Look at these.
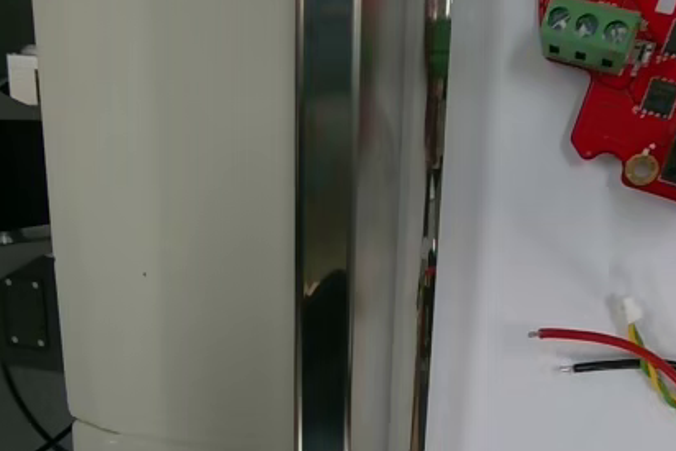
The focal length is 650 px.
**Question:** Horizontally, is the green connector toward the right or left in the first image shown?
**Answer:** right

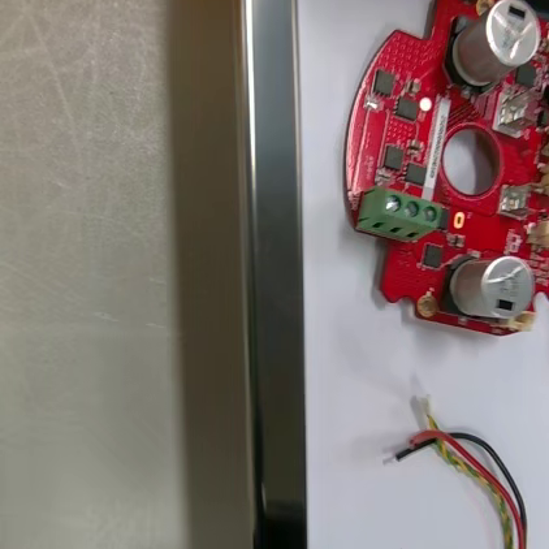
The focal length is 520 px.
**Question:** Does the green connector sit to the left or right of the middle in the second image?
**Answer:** right

